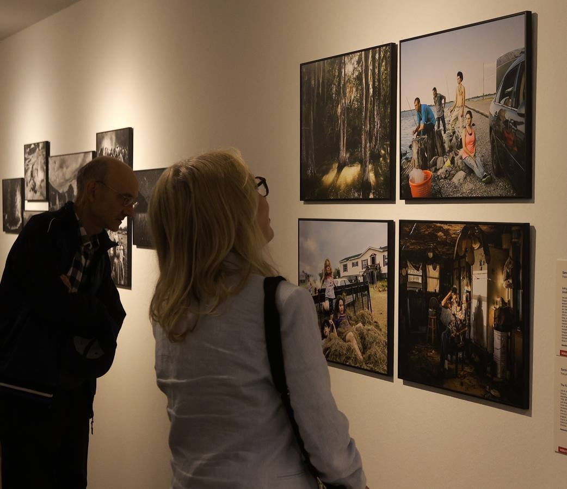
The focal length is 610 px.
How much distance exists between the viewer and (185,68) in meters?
3.60

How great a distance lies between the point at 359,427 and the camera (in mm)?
2633

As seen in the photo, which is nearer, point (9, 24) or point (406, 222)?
point (406, 222)

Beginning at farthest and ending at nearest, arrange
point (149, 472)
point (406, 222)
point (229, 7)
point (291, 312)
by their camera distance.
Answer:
point (149, 472) > point (229, 7) > point (406, 222) > point (291, 312)

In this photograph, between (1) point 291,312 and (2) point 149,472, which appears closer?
(1) point 291,312

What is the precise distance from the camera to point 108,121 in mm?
4340

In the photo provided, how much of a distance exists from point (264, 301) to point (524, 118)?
1170 mm

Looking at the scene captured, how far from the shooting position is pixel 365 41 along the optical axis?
8.29ft

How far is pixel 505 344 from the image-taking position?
6.72ft

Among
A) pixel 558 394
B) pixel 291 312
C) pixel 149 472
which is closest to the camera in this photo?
pixel 291 312

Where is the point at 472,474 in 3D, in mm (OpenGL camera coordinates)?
(680, -829, -2199)

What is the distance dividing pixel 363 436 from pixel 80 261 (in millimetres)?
1476

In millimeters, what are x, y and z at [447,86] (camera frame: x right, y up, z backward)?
(584, 566, -2176)

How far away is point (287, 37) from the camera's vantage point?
9.54 feet

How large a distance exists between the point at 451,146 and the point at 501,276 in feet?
1.61

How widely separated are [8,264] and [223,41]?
1.62 meters

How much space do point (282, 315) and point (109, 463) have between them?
3.64m

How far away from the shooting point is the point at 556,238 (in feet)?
6.34

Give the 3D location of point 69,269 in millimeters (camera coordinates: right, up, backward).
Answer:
(-960, -111, -2732)

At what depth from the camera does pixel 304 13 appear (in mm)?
2809

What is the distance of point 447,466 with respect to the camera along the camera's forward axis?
228cm

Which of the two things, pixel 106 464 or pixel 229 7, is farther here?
pixel 106 464

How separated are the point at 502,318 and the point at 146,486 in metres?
2.85
